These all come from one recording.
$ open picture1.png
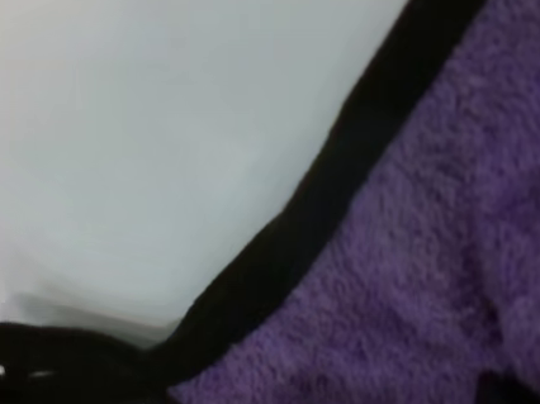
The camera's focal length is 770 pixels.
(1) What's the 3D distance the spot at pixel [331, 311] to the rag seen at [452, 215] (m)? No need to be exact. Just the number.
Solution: 0.03
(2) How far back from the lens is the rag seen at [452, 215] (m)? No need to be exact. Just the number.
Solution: 0.13
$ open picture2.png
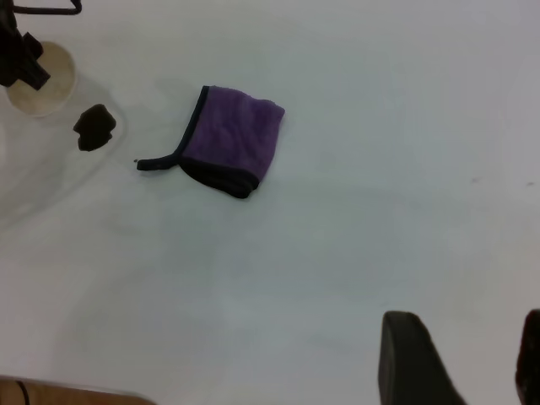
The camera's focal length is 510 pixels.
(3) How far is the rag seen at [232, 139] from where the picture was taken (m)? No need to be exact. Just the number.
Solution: 0.59
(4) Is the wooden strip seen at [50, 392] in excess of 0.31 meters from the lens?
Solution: yes
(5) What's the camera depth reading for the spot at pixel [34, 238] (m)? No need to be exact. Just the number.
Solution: 0.54
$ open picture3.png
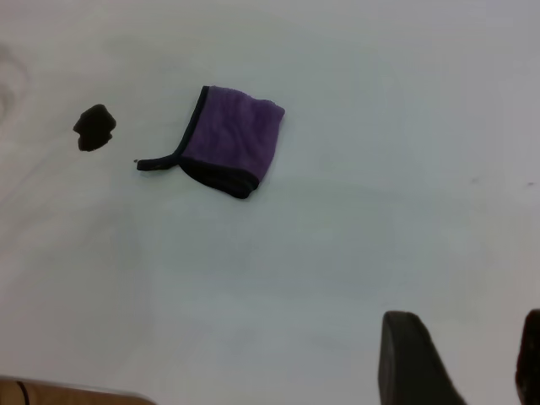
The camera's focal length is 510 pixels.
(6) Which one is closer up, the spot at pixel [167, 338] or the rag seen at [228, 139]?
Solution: spot at pixel [167, 338]
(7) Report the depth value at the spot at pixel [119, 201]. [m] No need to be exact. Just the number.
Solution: 0.56
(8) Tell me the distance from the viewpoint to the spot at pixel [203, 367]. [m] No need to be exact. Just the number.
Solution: 0.47
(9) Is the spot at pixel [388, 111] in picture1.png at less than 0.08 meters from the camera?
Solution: no
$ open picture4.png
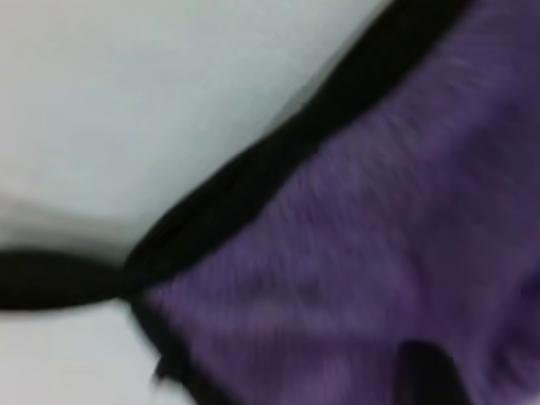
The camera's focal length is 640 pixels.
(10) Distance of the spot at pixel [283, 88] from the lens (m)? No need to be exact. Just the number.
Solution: 0.16
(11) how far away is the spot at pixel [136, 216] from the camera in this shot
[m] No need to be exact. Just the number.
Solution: 0.18
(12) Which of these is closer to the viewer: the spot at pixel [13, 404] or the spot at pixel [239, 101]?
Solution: spot at pixel [239, 101]
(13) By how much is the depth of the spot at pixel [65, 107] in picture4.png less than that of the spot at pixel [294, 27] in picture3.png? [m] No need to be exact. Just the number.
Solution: 0.53
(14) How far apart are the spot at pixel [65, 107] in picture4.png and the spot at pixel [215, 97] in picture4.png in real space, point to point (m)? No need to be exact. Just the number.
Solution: 0.04
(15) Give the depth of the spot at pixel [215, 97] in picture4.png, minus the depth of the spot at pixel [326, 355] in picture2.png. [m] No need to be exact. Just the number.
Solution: -0.31
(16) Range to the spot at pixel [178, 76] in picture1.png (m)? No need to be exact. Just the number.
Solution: 0.14
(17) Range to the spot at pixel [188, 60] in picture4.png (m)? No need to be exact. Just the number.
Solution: 0.16
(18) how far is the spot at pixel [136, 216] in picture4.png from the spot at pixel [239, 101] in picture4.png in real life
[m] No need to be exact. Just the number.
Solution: 0.04
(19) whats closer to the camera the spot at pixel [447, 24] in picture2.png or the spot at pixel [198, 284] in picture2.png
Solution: spot at pixel [198, 284] in picture2.png
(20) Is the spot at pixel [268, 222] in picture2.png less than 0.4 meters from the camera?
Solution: no
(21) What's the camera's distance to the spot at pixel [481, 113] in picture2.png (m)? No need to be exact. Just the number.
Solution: 0.62
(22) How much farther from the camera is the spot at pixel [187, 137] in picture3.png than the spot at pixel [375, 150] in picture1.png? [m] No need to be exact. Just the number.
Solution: 0.46
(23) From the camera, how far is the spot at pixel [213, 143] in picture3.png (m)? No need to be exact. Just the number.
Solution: 0.59
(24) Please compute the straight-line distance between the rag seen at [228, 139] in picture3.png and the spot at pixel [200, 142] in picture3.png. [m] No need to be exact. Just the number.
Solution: 0.03
